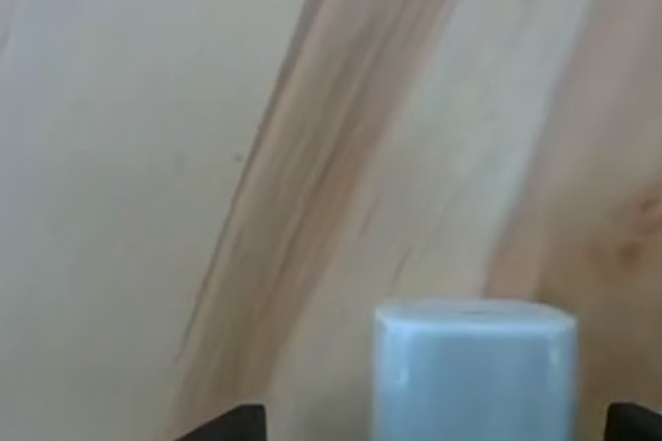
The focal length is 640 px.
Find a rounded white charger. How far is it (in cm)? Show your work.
Pixel: (471, 428)
Endpoints: (373, 433), (572, 433)
Apparent size = 572 − 373 = 199 px
Real size ≈ 2.8 cm
Depth = focal length × real size ÷ apparent size = 640 × 2.8 ÷ 199 = 9.0 cm
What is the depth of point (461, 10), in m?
0.10
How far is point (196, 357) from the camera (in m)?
0.11
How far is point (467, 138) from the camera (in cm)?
10.8
